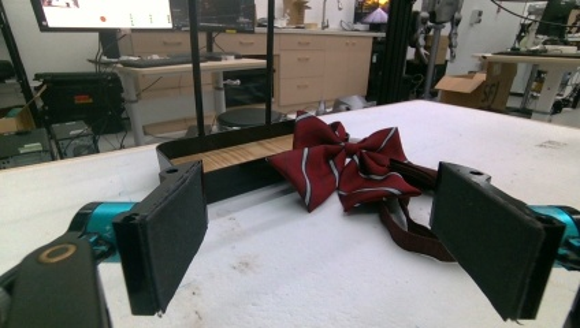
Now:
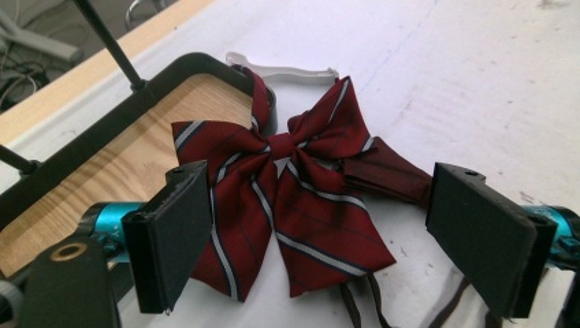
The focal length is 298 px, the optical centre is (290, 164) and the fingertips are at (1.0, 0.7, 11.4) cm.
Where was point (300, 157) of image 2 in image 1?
[362, 156]
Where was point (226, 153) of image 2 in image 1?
[318, 139]
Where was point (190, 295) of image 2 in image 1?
[280, 203]
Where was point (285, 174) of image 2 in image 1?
[351, 162]
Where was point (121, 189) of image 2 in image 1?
[243, 158]
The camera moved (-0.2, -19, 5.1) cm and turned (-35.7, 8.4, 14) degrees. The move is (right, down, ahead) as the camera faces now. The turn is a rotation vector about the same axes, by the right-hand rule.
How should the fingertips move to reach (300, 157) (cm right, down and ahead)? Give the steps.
In image 1: (362, 156)
Lens distortion: small
Corrected for the turn = (362, 156) rotated by (35.7, -8.4, -14) degrees = (297, -75)
Disparity in y = -75 - 157 = -232 px
Pixels from centre = -75 - 164 = -239 px
Depth = (focal length * move down - pixels from centre * move ahead) / disparity = (298 * (-19) - (-239) * 5.1) / (-232) = (-5662 - (-1218.9)) / (-232) = -4443.1 / (-232) = 19.2 cm
Right of the camera = (x - centre x) * depth / focal length = (300 - 290) * 19.2 / 298 = 0.6 cm
Down from the camera = (y - centre y) * depth / focal length = (157 - 164) * 19.2 / 298 = -0.5 cm
From the fingertips = (right, down, depth) - fingertips = (0.6, -0.5, 19.2) - (1.0, 0.7, 11.4) = (-0.4, -1.2, 7.8) cm
Between the fingers? no
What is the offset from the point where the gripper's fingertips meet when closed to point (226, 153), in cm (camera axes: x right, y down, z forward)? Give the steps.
In image 1: (318, 139)
Lens distortion: small
Corrected for the turn = (318, 139) rotated by (35.7, -8.4, -14) degrees = (238, -91)
Disparity in y = -91 - 153 = -244 px
Pixels from centre = -91 - 164 = -255 px
Depth = (focal length * move down - pixels from centre * move ahead) / disparity = (298 * (-19) - (-255) * 5.1) / (-244) = (-5662 - (-1300.5)) / (-244) = -4361.5 / (-244) = 17.9 cm
Right of the camera = (x - centre x) * depth / focal length = (226 - 290) * 17.9 / 298 = -3.8 cm
Down from the camera = (y - centre y) * depth / focal length = (153 - 164) * 17.9 / 298 = -0.7 cm
From the fingertips = (right, down, depth) - fingertips = (-3.8, -0.7, 17.9) - (1.0, 0.7, 11.4) = (-4.8, -1.4, 6.5) cm
Between the fingers? no
